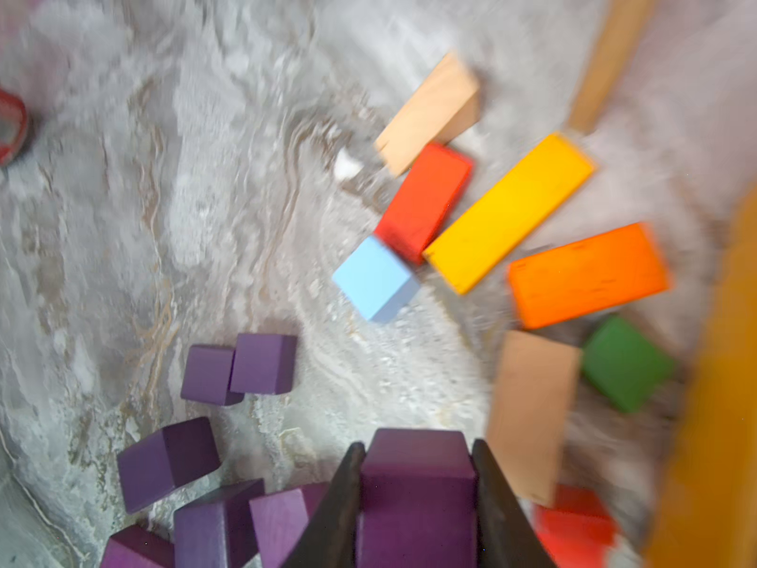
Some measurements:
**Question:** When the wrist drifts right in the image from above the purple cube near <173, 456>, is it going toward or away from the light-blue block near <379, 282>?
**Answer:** toward

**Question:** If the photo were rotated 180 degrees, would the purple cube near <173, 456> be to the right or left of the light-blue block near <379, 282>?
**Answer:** right

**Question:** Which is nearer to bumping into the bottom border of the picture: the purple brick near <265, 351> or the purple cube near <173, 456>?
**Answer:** the purple cube

